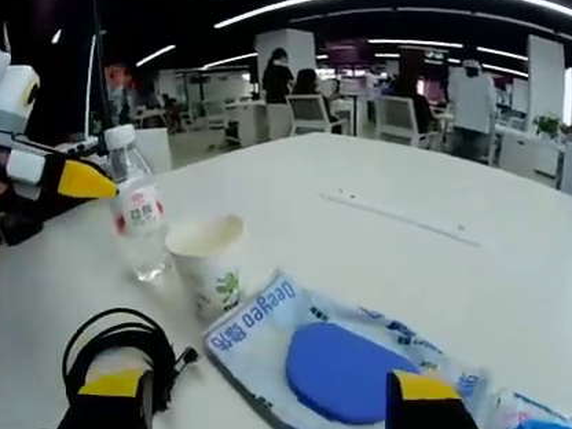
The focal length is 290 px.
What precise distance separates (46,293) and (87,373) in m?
0.182

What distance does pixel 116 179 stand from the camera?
258 millimetres

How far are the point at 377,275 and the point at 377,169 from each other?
429 millimetres

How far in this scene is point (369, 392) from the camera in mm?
163

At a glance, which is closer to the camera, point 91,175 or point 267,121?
point 91,175

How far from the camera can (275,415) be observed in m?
0.161

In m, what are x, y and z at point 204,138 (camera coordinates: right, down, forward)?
(-1.450, -1.407, 4.984)

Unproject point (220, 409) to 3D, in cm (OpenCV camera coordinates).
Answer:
(-4.4, 13.4, 16.4)

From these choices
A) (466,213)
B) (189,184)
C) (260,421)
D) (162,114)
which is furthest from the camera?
(162,114)

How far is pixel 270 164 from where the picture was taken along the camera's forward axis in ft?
2.428

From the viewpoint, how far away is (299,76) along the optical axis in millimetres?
2799

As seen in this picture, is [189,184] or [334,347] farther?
[189,184]

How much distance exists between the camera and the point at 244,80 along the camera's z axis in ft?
18.086

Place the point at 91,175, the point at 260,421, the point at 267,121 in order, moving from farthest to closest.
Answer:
the point at 267,121, the point at 91,175, the point at 260,421

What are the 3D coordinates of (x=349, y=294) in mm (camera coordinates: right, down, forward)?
(64, 79, 276)

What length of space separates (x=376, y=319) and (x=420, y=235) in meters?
0.194

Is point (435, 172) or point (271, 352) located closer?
point (271, 352)

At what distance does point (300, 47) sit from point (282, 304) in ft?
20.404

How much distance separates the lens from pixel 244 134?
432.0 cm

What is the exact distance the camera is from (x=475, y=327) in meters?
0.216

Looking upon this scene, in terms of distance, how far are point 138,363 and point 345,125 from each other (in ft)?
11.288

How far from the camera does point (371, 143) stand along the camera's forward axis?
0.961 meters

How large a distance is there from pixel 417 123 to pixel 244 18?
3.980 metres
